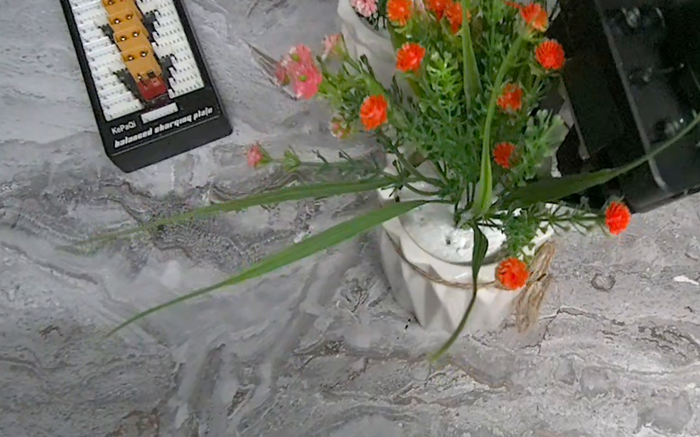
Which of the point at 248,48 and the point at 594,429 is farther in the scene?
the point at 248,48

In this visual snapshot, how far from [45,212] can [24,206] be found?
0.040ft

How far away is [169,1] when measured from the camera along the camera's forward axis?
0.405 m

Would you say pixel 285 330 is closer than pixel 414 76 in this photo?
No

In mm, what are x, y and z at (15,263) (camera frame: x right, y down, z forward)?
(-178, 27, 358)

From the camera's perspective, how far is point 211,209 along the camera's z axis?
0.353m

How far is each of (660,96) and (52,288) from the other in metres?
0.325

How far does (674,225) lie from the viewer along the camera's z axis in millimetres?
312

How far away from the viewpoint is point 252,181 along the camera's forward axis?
1.186 feet

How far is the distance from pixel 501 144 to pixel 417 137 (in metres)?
0.029

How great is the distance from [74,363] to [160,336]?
44 mm

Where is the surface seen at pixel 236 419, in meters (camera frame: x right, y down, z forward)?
(-0.057, 0.100, 0.302)

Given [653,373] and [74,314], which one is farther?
[74,314]

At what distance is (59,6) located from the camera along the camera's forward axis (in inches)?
17.14

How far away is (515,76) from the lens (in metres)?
0.181

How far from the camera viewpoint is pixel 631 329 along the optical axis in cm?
28.9

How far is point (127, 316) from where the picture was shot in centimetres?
33.5

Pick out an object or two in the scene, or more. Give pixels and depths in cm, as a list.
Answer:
- orange-flowered potted gypsophila (466, 81): 18.3 cm
